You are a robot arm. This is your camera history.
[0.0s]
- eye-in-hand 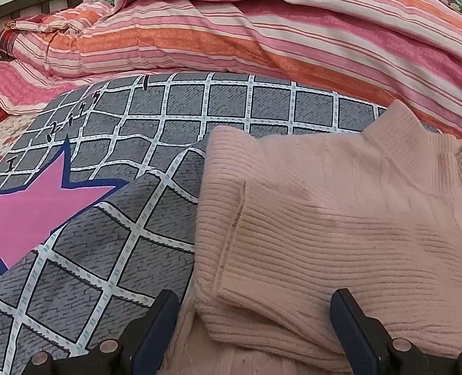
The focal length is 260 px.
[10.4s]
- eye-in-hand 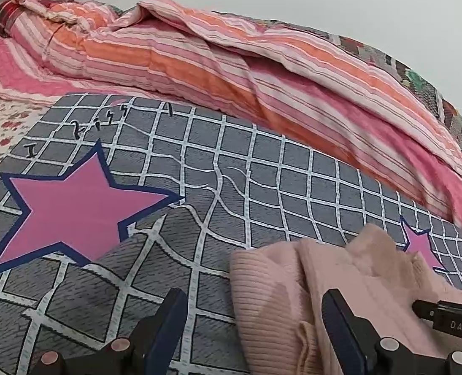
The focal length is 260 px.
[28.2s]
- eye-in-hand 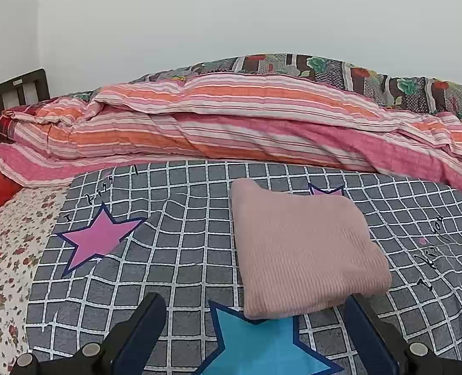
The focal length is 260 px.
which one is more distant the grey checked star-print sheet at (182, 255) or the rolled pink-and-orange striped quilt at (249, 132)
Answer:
Measured from the camera, the farther of the grey checked star-print sheet at (182, 255) and the rolled pink-and-orange striped quilt at (249, 132) is the rolled pink-and-orange striped quilt.
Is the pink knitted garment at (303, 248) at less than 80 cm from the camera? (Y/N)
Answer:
Y
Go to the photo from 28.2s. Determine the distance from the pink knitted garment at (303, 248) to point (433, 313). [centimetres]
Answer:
The vector from the pink knitted garment at (303, 248) to point (433, 313) has a length of 21.7 cm.
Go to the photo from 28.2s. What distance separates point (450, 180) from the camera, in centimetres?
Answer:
Measured from the camera, point (450, 180) is 51.3 cm away.
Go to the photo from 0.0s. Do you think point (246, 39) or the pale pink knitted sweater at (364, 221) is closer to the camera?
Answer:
Of the pale pink knitted sweater at (364, 221) and point (246, 39), the one nearer the lens is the pale pink knitted sweater at (364, 221).
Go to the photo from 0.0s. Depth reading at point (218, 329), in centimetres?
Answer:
The z-distance from the camera to point (218, 329) is 9.4 cm.
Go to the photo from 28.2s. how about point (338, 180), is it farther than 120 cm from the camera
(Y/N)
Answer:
N
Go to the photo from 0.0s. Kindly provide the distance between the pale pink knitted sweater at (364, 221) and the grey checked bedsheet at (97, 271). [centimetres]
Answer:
Measured in 3D, the distance from the pale pink knitted sweater at (364, 221) to the grey checked bedsheet at (97, 271) is 15.0 cm.
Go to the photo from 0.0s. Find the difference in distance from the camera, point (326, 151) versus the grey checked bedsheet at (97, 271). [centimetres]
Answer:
With the grey checked bedsheet at (97, 271) set to zero depth, point (326, 151) sits at 8.0 cm.
